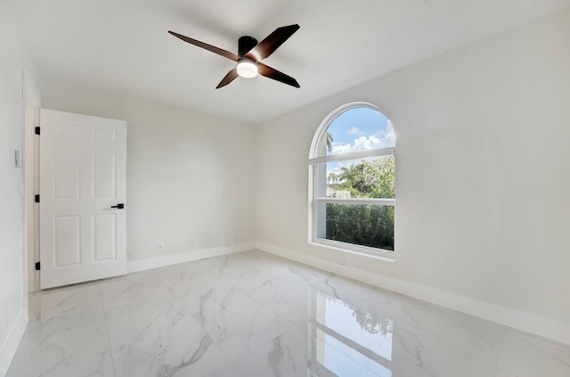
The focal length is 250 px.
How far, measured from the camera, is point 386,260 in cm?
288

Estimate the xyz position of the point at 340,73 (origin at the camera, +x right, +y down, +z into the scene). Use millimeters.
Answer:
(645, -1330, 2846)

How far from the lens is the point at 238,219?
181 inches

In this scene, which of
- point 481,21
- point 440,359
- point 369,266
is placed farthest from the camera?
point 369,266

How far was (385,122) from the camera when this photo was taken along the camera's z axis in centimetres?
302

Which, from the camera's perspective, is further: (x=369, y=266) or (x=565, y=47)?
(x=369, y=266)

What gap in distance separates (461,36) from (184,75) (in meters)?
2.82

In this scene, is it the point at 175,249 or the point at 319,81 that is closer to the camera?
the point at 319,81

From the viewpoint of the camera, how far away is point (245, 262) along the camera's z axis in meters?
3.87

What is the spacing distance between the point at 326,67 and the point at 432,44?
1009 millimetres

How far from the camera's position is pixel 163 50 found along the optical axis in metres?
2.37

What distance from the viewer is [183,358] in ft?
5.45

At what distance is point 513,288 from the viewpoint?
207 cm

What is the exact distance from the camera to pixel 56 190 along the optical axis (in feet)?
9.39

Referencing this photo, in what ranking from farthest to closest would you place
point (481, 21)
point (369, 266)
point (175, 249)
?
point (175, 249) → point (369, 266) → point (481, 21)

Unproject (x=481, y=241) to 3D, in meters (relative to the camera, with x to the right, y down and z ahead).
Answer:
(1.78, 0.48, 2.23)

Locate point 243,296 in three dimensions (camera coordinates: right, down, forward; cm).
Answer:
(-44, 116, 264)

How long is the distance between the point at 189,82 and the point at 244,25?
4.31 feet

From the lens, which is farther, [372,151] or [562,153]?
[372,151]

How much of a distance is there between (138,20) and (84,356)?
253cm

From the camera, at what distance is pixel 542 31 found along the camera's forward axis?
1.96 meters

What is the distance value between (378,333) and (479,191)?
156 centimetres

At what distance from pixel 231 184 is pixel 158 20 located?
2.84 metres
